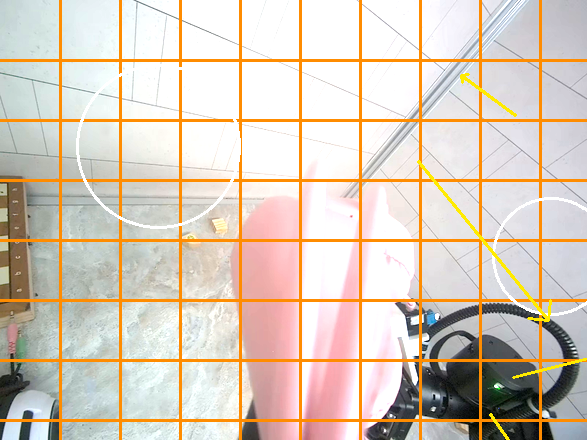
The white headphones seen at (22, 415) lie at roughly 20.4cm from the camera.
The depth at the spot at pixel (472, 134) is 70.0cm.
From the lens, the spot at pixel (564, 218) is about 58.2cm away.
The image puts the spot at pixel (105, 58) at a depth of 35.2cm.
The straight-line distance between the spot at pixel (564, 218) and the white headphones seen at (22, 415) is 93.9cm.
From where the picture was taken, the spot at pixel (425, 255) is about 79.3cm away.
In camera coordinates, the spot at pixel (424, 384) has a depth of 31.3cm.
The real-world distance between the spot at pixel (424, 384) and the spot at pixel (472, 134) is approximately 63.6cm.
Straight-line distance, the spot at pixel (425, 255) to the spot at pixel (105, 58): 87.4cm.
